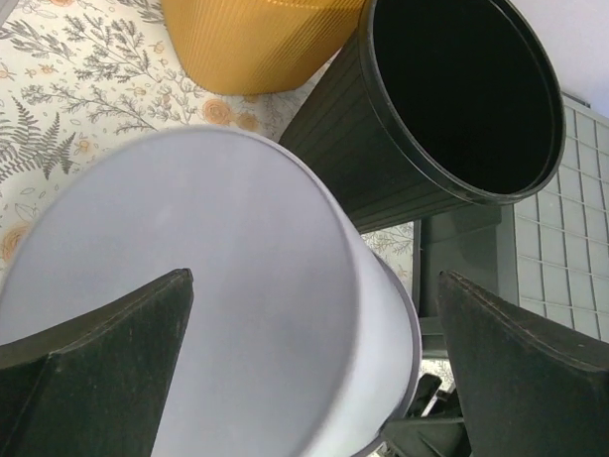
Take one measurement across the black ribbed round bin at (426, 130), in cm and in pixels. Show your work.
Real span: about 18.9 cm
Opposite edges: (356, 29), (511, 202)
Span in the image = sqrt((511 - 356)^2 + (202 - 29)^2) = 232 px
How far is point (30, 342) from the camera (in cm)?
8.5
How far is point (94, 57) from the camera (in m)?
0.498
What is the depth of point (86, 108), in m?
0.480
